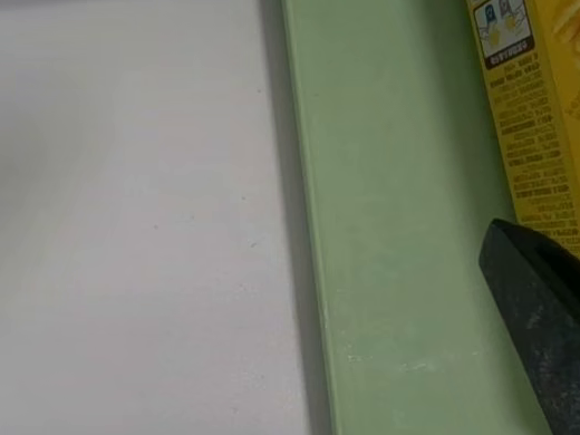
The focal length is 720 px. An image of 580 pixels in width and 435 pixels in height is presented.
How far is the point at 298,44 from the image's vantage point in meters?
0.300

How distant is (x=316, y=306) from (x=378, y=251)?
0.110ft

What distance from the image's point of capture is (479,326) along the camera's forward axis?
12.17 inches

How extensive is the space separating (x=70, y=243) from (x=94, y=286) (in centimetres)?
1.9

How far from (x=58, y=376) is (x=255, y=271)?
9.0 cm

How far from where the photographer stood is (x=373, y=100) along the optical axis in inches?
12.01

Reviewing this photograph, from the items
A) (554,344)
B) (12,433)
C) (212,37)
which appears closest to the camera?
(554,344)

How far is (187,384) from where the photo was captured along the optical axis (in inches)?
11.18

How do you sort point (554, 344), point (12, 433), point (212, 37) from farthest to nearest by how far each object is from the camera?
point (212, 37), point (12, 433), point (554, 344)

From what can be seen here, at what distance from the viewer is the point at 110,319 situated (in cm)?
27.9

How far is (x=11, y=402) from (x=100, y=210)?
0.278 ft

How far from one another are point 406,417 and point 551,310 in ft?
0.668

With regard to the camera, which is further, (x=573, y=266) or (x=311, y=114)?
(x=311, y=114)

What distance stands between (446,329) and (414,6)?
5.20 inches

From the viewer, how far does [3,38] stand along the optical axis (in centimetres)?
27.6

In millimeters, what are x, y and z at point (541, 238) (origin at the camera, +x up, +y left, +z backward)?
(-3, -38, -121)

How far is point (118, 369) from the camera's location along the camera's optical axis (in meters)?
0.278

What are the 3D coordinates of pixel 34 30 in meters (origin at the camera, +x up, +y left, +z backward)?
(0.075, 0.103, -0.279)

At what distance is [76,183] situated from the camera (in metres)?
0.279

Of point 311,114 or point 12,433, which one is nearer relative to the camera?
point 12,433

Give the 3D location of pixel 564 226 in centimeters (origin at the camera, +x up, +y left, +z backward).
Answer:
(-0.4, -9.5, -27.7)

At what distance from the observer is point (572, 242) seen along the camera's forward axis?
0.275m

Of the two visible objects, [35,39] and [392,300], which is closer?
[35,39]
